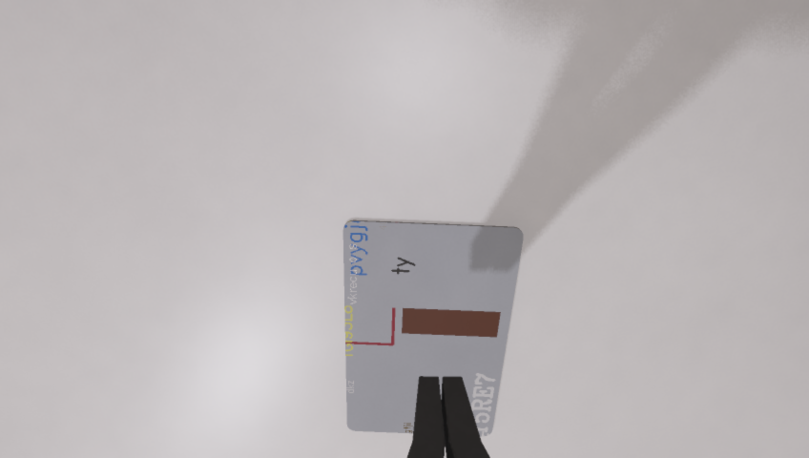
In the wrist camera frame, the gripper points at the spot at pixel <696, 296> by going up.
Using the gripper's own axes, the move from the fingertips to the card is 0.1 inches left, 0.2 inches up and 1.1 inches forward.
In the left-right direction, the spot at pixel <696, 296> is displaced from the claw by 3.3 inches right.
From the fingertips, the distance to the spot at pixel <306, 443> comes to 3.1 inches.
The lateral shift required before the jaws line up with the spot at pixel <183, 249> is 3.1 inches left.
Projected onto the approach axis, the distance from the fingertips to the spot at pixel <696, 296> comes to 1.1 inches.
